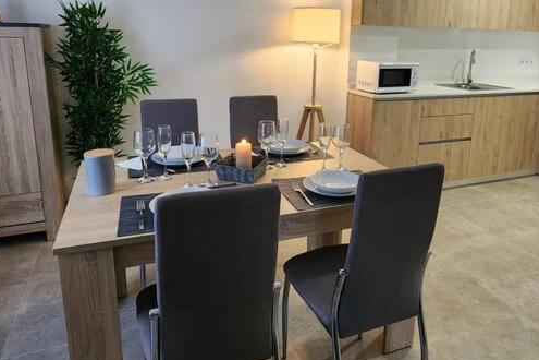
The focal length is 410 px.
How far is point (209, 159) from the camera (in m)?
1.72
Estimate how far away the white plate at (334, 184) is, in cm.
171.6
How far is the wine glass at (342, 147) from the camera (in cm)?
188.6
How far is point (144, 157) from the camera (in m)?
1.78
